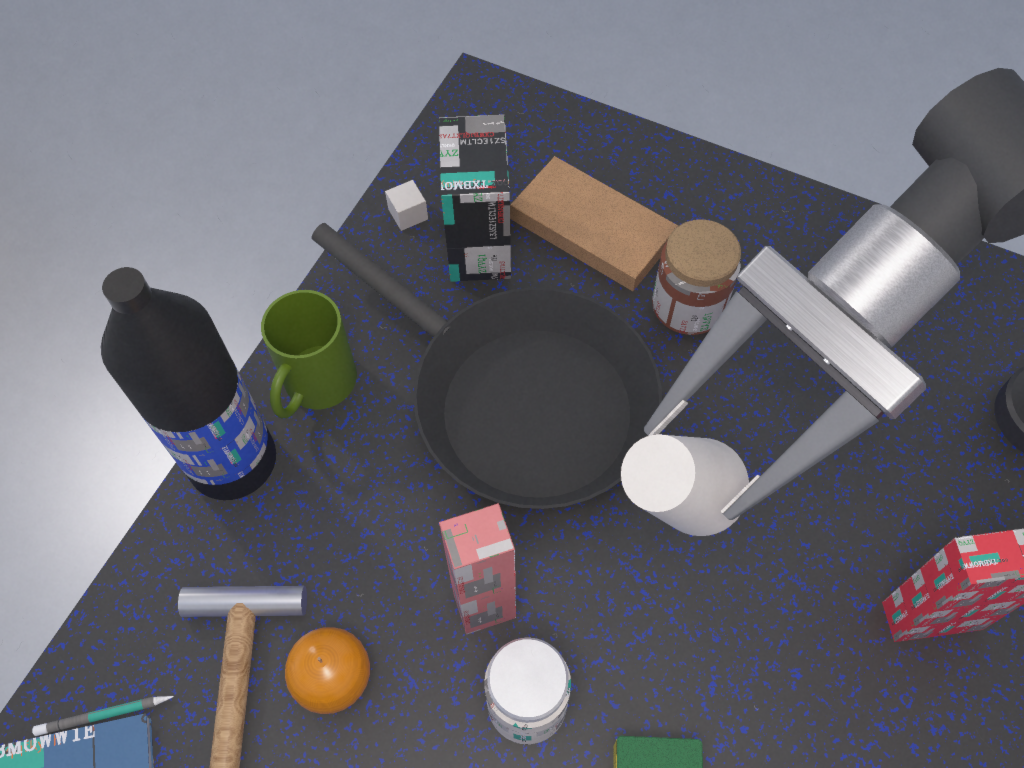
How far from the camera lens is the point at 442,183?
3.219 ft

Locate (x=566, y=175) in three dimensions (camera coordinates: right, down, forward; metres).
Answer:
(0.060, -0.231, 1.139)

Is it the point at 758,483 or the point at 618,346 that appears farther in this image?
the point at 618,346

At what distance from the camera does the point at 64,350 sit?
6.051 ft

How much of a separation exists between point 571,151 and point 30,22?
1.605 m

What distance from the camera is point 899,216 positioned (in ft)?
2.102

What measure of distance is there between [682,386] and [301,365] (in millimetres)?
396

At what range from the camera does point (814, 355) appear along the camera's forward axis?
0.678 meters

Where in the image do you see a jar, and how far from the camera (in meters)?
(527, 690), 0.799 meters

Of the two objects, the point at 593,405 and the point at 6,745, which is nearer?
the point at 6,745

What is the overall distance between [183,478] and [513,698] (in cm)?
41.1

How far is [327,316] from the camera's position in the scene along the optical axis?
1.006 meters

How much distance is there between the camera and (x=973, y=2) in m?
2.232

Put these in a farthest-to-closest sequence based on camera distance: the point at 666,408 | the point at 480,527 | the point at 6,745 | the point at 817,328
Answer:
1. the point at 6,745
2. the point at 480,527
3. the point at 666,408
4. the point at 817,328

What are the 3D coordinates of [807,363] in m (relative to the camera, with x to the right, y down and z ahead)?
(0.304, -0.021, 1.056)

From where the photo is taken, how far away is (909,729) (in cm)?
88.8

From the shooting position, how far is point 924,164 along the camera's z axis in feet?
6.648

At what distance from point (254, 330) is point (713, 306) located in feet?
3.516
